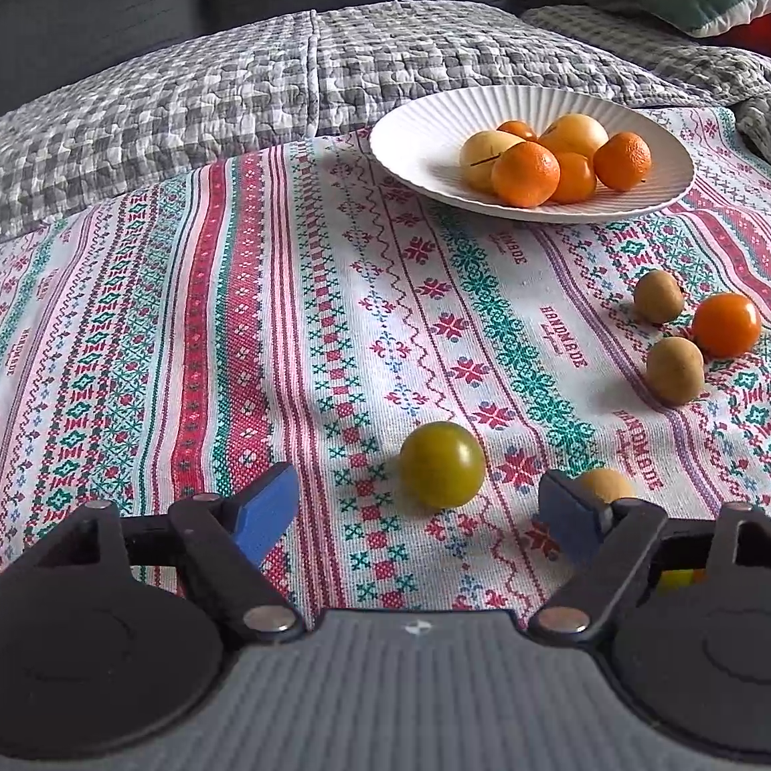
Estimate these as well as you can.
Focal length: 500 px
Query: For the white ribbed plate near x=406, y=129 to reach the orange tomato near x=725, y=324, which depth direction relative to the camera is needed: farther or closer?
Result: closer
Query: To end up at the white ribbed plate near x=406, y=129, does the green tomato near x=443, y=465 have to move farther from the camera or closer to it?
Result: farther
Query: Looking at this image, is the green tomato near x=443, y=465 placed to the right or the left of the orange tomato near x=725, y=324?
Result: left
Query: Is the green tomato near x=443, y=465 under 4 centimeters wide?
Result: Yep
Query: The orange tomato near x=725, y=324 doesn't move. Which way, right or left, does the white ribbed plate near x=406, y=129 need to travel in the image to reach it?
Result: right
